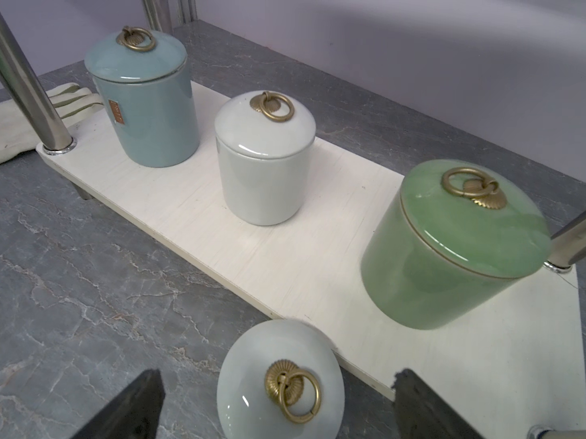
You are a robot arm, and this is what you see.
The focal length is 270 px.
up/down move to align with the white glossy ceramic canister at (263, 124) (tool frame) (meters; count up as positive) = +0.068
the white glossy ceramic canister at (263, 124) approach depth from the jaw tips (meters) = 0.132
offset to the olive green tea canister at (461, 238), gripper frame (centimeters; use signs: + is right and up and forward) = +9.4, +2.5, +6.0
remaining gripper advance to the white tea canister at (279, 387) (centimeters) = 3.3
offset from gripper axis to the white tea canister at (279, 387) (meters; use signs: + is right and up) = +0.002, -0.045
